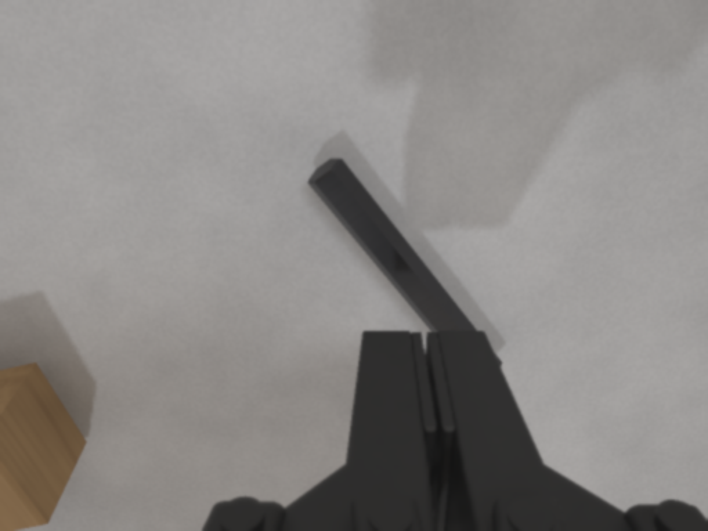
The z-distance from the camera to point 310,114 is 11.3 centimetres.
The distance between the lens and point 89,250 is 12.6 centimetres.
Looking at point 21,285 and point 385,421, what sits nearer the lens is point 385,421.
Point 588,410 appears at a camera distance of 15.0 centimetres.
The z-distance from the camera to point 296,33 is 10.6 centimetres.
